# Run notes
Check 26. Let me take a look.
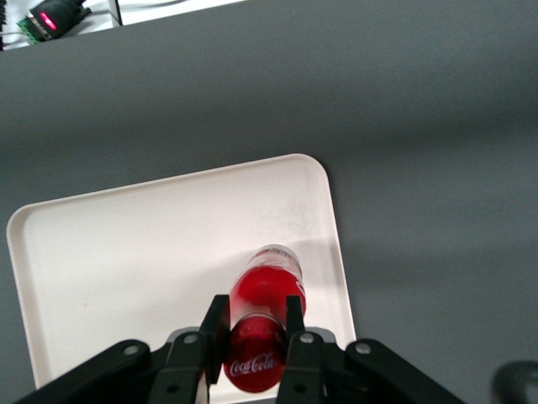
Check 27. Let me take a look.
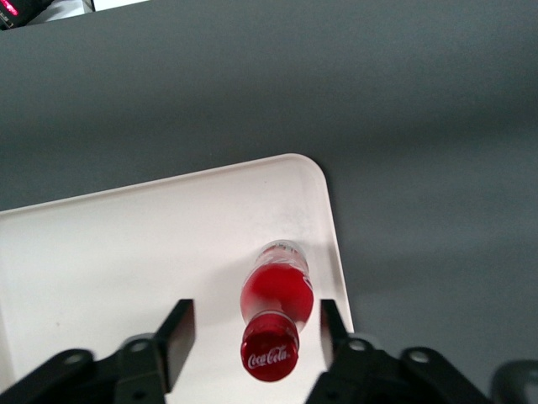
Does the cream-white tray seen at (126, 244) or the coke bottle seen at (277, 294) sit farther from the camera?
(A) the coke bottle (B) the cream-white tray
B

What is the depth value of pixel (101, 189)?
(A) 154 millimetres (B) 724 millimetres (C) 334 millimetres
C

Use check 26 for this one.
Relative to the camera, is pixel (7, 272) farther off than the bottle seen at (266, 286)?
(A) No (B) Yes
B

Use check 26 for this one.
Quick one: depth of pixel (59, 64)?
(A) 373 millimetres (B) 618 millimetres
A

